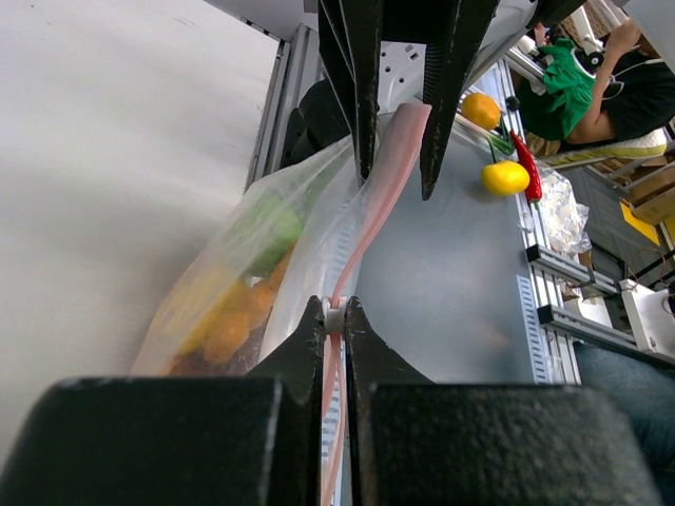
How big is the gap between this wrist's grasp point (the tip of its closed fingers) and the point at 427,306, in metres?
0.447

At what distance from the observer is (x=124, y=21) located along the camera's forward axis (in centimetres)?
51.7

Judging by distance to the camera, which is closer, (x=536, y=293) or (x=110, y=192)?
(x=110, y=192)

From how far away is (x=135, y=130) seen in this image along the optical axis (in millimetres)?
458

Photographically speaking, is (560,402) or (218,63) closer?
(560,402)

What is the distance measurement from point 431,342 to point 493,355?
119 millimetres

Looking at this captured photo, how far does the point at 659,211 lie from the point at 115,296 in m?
4.481

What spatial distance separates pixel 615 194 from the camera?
12.217 ft

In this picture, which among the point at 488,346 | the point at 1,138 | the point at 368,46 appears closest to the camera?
the point at 368,46

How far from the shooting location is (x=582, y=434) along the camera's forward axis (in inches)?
1.26

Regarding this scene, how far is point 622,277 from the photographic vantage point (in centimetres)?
308.2

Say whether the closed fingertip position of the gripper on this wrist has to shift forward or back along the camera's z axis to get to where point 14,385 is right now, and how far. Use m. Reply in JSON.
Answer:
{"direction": "forward", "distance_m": 0.162}

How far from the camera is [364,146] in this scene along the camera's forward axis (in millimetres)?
166

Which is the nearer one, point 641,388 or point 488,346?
point 488,346

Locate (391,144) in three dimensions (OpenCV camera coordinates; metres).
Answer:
(0.019, -0.042, 0.157)

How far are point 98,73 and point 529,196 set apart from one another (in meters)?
0.778

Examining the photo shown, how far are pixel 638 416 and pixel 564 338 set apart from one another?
0.193 m

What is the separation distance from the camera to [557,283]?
0.781m

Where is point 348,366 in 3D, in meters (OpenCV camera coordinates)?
(0.002, 0.023, 0.086)

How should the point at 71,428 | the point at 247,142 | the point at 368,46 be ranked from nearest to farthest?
the point at 71,428, the point at 368,46, the point at 247,142

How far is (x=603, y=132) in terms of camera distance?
4.652 feet

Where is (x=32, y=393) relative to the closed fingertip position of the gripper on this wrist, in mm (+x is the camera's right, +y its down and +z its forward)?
(-236, 88, 165)

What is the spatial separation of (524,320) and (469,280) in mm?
127

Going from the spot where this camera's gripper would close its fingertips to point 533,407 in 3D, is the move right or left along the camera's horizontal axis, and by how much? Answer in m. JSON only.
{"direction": "right", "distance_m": 0.018}

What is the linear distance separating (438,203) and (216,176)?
36.9 cm

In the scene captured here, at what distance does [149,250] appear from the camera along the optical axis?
40.9cm

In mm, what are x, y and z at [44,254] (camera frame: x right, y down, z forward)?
(-261, -2, 360)
